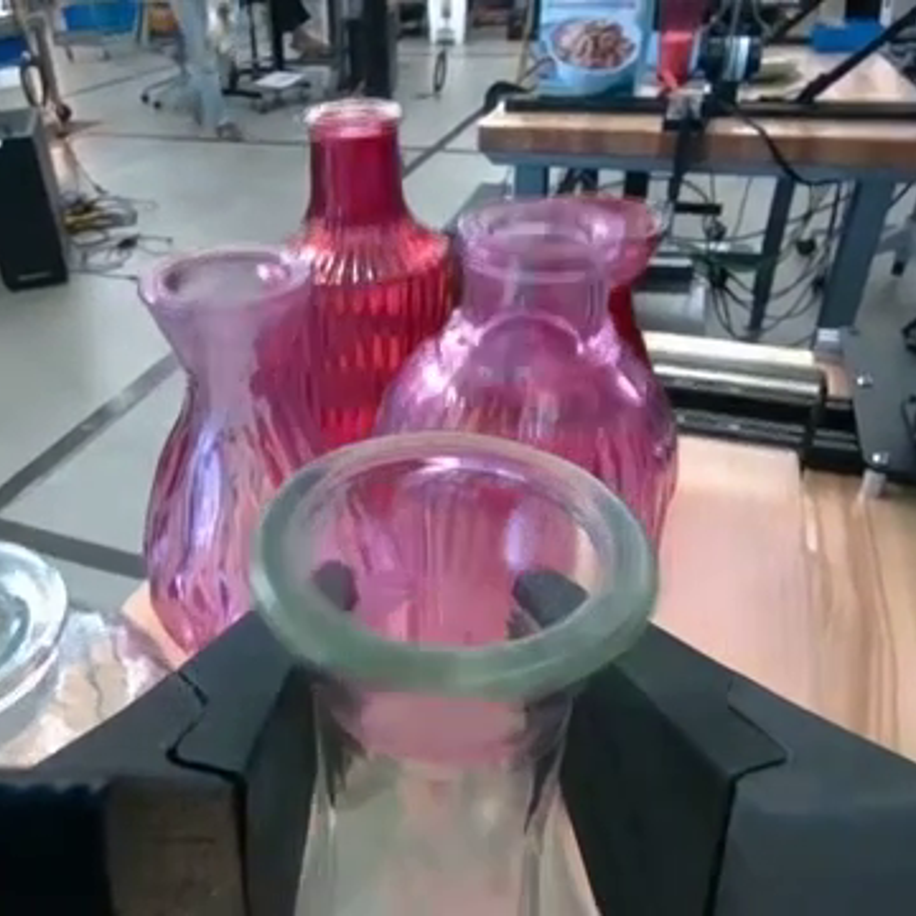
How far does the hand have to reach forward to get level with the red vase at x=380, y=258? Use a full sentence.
The red vase at x=380, y=258 lies ahead of the gripper tips, along the gripper axis, by 14.7 centimeters.
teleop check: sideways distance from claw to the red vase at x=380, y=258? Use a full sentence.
Measured left/right from the fingertips, the red vase at x=380, y=258 sits 0.7 centimeters to the left.
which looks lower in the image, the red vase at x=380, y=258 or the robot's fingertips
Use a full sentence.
In the image, the robot's fingertips appear lower than the red vase at x=380, y=258.
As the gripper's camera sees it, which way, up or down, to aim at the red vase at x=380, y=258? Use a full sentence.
To point straight at the red vase at x=380, y=258, the robot's hand shifts in its camera picture up.
